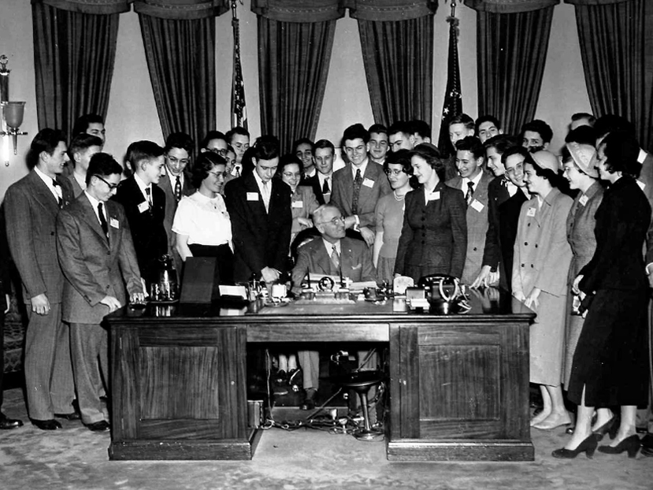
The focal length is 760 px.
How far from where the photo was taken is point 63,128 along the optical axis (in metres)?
8.30

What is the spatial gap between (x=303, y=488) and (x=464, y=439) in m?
0.91

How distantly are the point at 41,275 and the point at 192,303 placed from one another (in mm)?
1145

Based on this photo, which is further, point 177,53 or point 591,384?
point 177,53

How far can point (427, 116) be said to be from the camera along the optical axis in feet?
28.8

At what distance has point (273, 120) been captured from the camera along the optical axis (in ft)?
29.0

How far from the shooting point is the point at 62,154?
5.07 meters

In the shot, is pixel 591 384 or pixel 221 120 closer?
pixel 591 384

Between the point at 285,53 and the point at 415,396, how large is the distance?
18.7ft

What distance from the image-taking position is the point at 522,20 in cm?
877

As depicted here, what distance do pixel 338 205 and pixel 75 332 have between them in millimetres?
2427

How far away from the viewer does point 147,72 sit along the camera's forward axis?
352 inches

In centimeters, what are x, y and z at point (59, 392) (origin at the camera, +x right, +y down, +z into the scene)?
(-177, 98, 502)

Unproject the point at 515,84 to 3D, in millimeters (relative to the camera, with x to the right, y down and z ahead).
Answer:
(2171, -1841, 8773)

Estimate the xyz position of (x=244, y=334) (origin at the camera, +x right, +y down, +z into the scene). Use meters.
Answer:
(-0.45, 0.49, 4.15)

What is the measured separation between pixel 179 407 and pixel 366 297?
4.18ft

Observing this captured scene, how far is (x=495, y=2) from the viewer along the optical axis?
28.6ft

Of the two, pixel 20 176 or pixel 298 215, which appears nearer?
pixel 298 215

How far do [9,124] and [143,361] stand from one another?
5.01 meters

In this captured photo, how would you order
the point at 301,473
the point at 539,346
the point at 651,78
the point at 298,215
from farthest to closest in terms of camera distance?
the point at 651,78 > the point at 298,215 > the point at 539,346 > the point at 301,473

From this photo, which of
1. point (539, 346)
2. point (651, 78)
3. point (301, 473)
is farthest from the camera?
point (651, 78)

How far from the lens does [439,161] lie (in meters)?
5.25

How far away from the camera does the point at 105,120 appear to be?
28.7 ft
